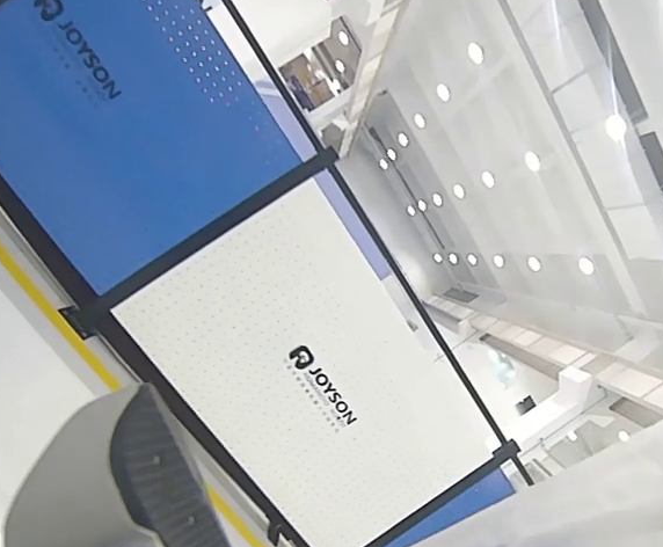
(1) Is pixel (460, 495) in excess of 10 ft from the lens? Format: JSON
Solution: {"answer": false}
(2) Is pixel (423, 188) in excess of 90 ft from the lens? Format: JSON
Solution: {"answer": false}
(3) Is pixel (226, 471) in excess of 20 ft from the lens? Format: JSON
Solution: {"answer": false}
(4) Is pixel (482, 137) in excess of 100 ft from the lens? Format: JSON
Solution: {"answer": false}
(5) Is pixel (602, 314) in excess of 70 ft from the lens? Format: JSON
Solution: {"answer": false}
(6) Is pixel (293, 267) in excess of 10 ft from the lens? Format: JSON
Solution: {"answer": false}
